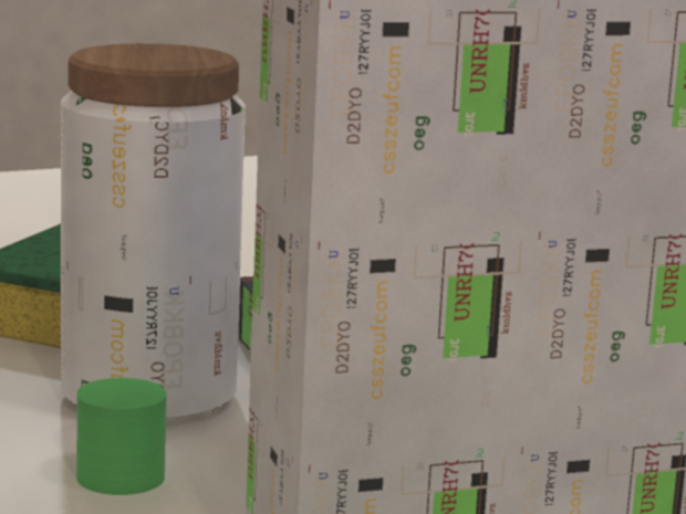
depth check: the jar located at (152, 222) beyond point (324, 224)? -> Yes.
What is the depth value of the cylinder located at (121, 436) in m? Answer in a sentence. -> It's roughly 0.657 m from the lens.
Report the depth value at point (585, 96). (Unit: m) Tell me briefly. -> Roughly 0.526 m.
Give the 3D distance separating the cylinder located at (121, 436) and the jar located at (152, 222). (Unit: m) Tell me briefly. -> About 0.094 m, straight-line.
